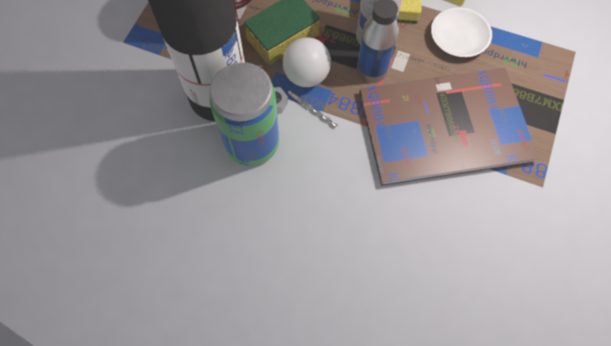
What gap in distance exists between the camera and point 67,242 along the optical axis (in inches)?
25.23

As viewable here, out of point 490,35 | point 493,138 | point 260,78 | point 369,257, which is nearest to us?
point 260,78

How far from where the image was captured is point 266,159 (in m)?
0.674

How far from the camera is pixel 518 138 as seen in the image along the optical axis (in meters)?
0.685

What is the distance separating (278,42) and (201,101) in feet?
0.465

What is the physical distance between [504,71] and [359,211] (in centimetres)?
29.4

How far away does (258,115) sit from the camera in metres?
0.568

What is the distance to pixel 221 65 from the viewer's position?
59.5 cm

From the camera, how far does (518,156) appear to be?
0.675 metres

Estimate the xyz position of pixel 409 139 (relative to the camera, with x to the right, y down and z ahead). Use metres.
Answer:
(0.139, -0.044, 0.684)

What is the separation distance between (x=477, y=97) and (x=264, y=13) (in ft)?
1.060

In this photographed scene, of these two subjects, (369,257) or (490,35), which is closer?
(369,257)

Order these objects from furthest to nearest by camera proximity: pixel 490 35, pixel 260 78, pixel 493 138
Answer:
pixel 490 35 → pixel 493 138 → pixel 260 78

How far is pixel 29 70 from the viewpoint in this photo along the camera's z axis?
2.428 ft

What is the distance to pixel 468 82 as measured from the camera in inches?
28.30

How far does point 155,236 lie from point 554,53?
62.4cm

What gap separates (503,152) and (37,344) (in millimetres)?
632

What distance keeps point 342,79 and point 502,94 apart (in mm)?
223

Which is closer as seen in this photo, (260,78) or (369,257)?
(260,78)

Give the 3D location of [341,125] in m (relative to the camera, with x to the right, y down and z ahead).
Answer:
(0.049, -0.066, 0.707)

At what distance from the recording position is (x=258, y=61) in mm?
747

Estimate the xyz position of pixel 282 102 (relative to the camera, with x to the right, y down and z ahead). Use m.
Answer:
(-0.031, -0.097, 0.701)
